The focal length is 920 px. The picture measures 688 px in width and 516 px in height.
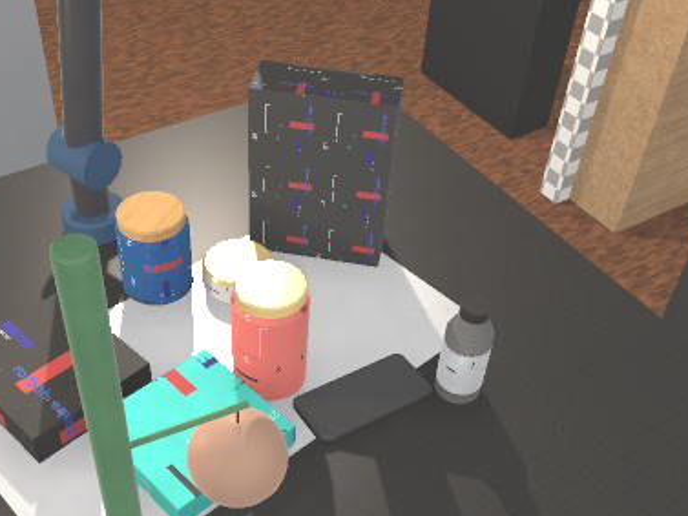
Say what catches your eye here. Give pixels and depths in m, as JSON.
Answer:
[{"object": "jar", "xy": [271, 329], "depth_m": 0.881}, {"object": "bottle", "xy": [466, 350], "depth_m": 0.922}, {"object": "box", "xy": [322, 159], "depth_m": 1.041}, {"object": "phone", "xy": [362, 398], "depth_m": 0.959}]

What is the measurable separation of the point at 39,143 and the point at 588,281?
1.943 metres

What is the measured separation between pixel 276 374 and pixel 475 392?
21.3cm

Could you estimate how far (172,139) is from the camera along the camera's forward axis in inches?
51.70

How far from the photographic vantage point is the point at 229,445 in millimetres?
603

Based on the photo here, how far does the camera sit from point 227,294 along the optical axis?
41.37 inches

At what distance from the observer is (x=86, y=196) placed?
109.4 cm

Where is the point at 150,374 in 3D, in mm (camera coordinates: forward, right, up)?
(946, -203, -122)

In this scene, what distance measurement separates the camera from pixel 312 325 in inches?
41.26

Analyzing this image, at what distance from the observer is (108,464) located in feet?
1.908

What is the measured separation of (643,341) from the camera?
3.489 feet

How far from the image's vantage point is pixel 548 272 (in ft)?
3.754

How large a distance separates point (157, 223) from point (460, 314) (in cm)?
34.0

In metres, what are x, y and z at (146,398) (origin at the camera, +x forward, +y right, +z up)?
(0.911, -0.199, -0.142)
